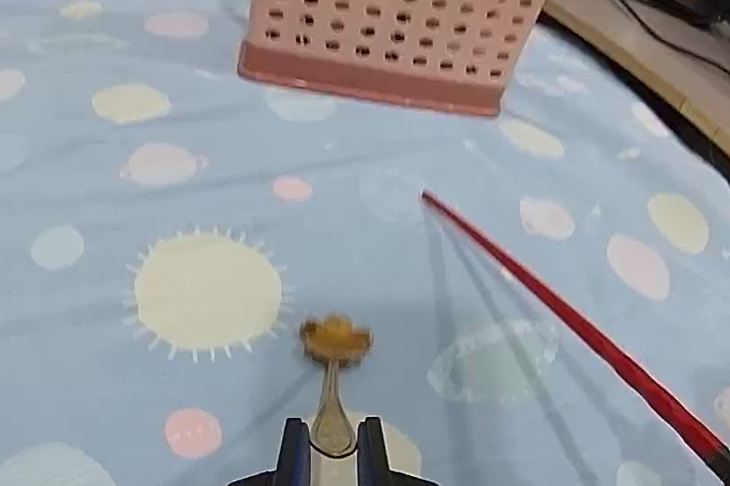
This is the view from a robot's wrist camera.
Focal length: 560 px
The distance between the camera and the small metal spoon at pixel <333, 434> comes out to 0.196 m.
